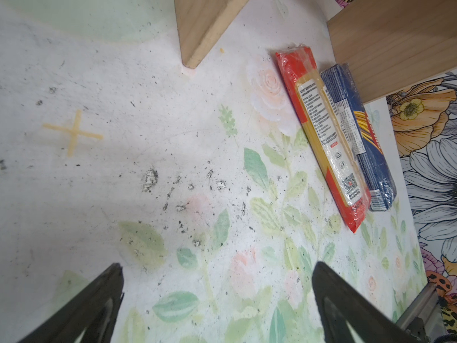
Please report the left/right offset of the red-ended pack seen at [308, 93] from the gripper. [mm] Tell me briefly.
133 millimetres to the right, roughly.
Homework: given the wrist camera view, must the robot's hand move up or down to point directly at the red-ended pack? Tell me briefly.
Needs to go up.
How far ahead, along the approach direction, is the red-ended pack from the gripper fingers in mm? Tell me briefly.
229 millimetres or so.
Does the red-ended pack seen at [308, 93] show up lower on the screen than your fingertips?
No.
